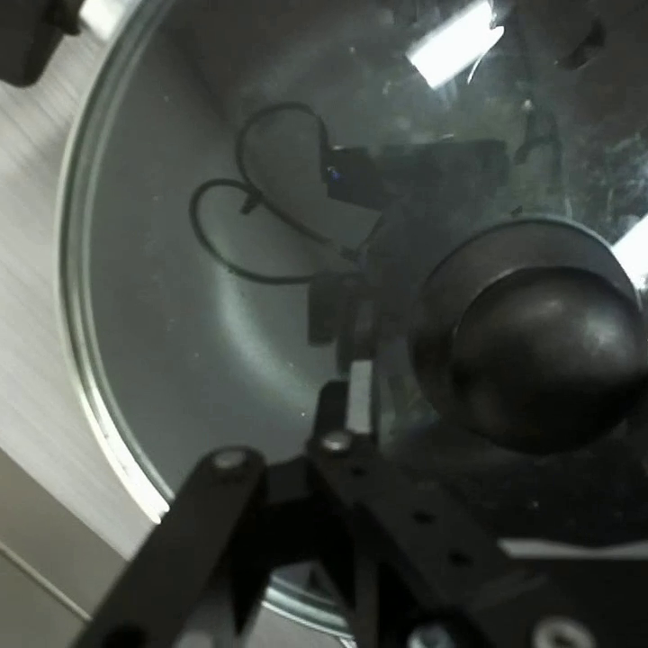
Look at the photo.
Operator: Check whether the width of the dark round knob is under 3 cm.
Robot: no
Operator: How far does the camera sit from the dark round knob, in cm? Reply in plain English.
Robot: That's 14.9 cm.
